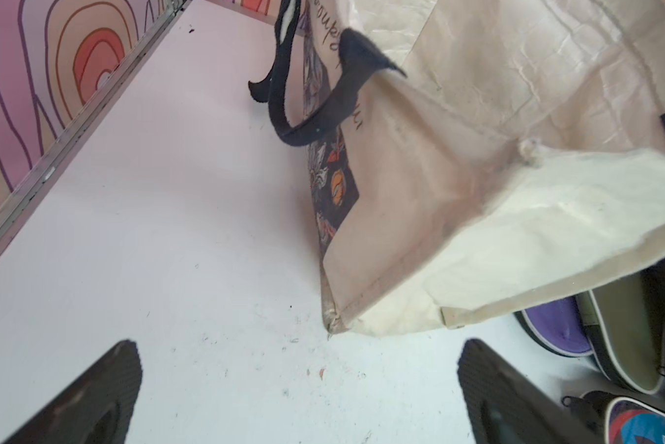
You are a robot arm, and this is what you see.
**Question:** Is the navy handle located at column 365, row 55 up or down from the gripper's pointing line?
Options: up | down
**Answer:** up

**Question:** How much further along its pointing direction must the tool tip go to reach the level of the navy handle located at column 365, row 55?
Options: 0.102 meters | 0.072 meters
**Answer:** 0.102 meters

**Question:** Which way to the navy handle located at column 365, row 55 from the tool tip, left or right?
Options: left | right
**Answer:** right

